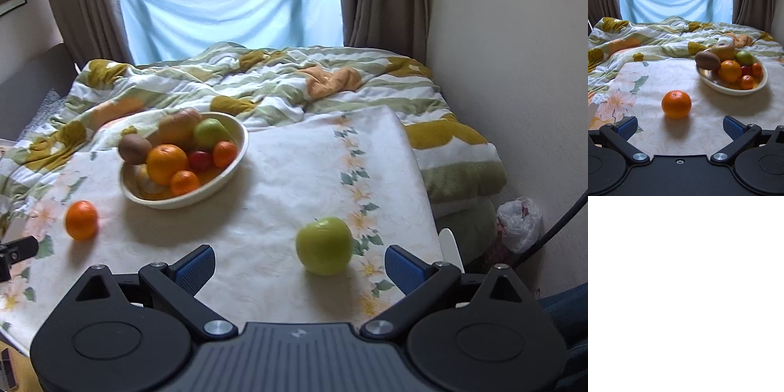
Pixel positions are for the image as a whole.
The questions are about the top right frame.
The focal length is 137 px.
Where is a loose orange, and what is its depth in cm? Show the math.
Location: (676, 104)
Endpoints: (661, 104), (691, 104)
Span in the image = 691 - 661 = 30 px
Real span: about 5.5 cm
Depth = focal length * real span / span in the image = 137 * 5.5 / 30 = 25.1 cm
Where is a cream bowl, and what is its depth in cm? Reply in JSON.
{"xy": [763, 84], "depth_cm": 26.2}
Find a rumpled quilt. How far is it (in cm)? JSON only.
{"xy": [607, 53], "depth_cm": 82.4}
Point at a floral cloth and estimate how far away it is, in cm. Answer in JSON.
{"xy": [717, 132], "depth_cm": 23.0}
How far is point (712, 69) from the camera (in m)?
0.30
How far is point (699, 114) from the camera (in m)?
0.26
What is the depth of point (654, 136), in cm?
23.3
